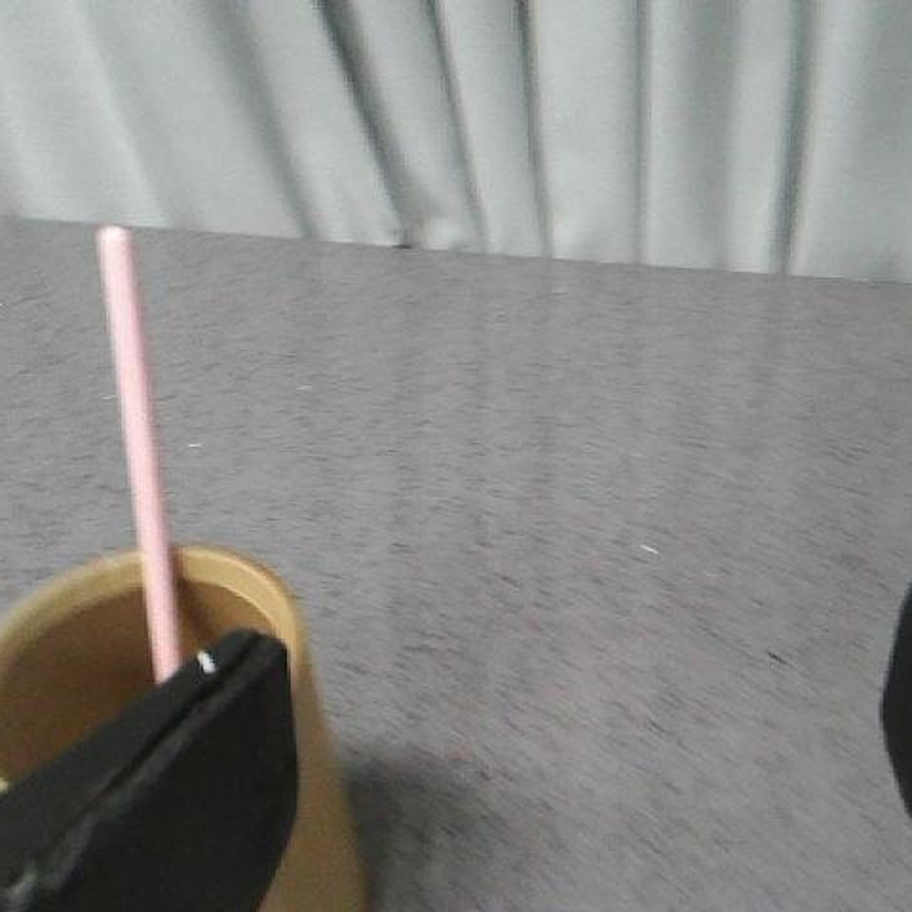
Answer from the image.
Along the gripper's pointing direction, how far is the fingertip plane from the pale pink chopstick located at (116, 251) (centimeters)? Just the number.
15.3
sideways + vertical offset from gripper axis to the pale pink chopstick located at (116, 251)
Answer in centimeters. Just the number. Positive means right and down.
-12.3, -2.8
